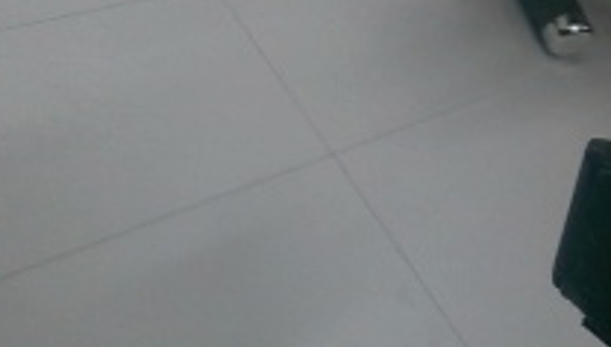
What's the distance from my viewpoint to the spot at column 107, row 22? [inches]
9.5
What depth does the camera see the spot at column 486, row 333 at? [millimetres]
219
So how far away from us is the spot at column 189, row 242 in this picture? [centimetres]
20.0
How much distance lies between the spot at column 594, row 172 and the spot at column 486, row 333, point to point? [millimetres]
140
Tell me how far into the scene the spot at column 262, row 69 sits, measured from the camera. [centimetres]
25.2
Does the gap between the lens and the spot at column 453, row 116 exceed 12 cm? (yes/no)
yes
